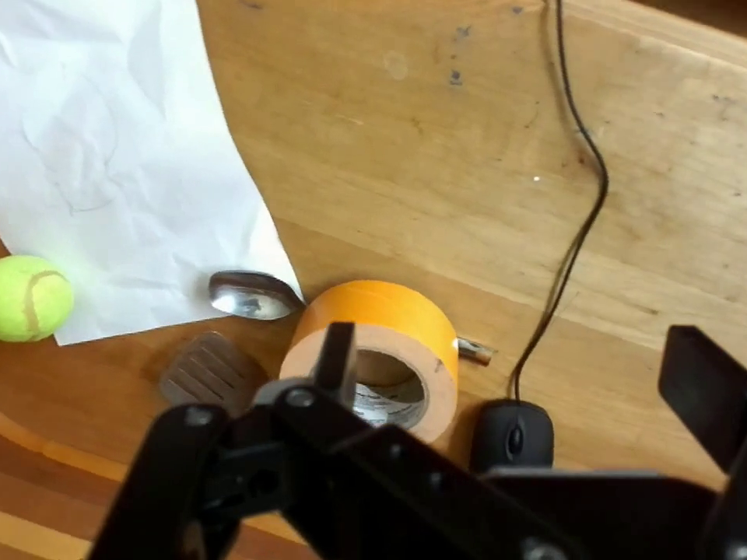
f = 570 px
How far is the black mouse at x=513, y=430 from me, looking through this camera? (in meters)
0.412 meters.
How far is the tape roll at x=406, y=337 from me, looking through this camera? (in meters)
0.345 meters.
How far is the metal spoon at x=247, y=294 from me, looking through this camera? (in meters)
0.403 meters.
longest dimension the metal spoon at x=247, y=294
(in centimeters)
6.5 centimeters.
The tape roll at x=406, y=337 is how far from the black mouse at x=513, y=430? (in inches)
5.0 inches.
